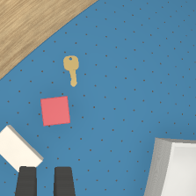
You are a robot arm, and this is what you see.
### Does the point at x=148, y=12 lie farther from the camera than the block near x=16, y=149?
Yes.

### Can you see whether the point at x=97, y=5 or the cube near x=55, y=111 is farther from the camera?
It's the point at x=97, y=5.

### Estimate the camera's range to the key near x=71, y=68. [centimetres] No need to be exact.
The camera is 23 cm from the key near x=71, y=68.

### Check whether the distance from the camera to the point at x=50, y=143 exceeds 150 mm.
Yes.

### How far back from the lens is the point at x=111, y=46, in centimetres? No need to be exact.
About 25 cm from the camera.

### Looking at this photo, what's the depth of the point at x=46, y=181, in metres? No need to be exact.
The point at x=46, y=181 sits about 0.22 m away.

